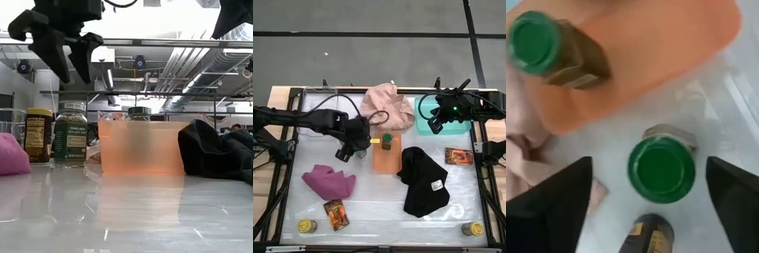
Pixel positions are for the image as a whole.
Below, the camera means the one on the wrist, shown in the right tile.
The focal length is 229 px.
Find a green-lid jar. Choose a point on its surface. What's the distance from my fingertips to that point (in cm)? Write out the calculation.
Where the fingertips would meet: pixel (652, 168), depth ≈ 11.0 cm
Green-lid jar: pixel (661, 168), depth ≈ 14.2 cm
Ahead = object depth - fingertip depth = 14.2 - 11.0 = 3.2 cm
Right of the fingertips ≈ 0.9 cm
Down from the fingertips ≈ 0.6 cm
Total distance = √(ahead² + right² + down²) = √(3.2² + 0.9² + 0.6²) = 3.4 cm
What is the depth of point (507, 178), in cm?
27.0
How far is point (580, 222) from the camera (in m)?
0.09
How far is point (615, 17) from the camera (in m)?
0.25
